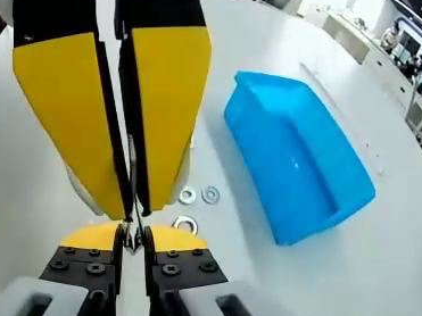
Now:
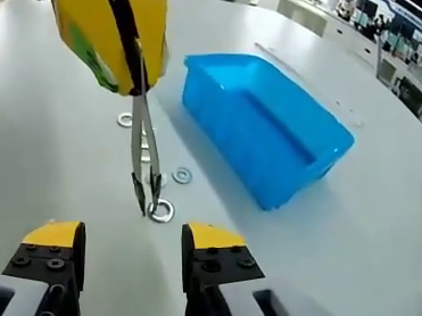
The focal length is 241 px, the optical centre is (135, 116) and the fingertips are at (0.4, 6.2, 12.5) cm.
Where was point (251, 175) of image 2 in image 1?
[275, 208]
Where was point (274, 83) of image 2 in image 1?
[315, 115]
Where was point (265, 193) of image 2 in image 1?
[283, 228]
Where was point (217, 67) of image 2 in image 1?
[264, 87]
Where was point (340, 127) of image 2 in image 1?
[364, 174]
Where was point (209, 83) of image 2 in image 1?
[254, 102]
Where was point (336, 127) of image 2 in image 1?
[361, 173]
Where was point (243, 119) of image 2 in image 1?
[278, 147]
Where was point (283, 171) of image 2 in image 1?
[304, 209]
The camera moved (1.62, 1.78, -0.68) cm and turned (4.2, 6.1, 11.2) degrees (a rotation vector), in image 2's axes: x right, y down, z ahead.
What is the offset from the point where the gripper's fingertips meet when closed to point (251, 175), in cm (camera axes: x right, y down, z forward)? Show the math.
Same point in image 1: (275, 208)
Lens distortion: too large to triangulate
Estimated depth ≈ 17.2 cm
Right of the camera ≈ 9.3 cm
Down from the camera ≈ 4.7 cm
Offset = (right, down, depth) - fingertips = (9.3, 4.7, 17.2) - (0.4, 6.2, 12.5) = (8.9, -1.5, 4.7) cm
If I closed now, would that point be between the fingertips? no
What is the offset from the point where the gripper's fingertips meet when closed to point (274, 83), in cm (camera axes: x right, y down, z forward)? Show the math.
Same point in image 1: (315, 115)
Lens distortion: too large to triangulate
Estimated depth ≈ 25.2 cm
Right of the camera ≈ 16.7 cm
Down from the camera ≈ -4.0 cm
Offset = (right, down, depth) - fingertips = (16.7, -4.0, 25.2) - (0.4, 6.2, 12.5) = (16.3, -10.2, 12.7) cm
If I closed now, would that point be between the fingertips? no
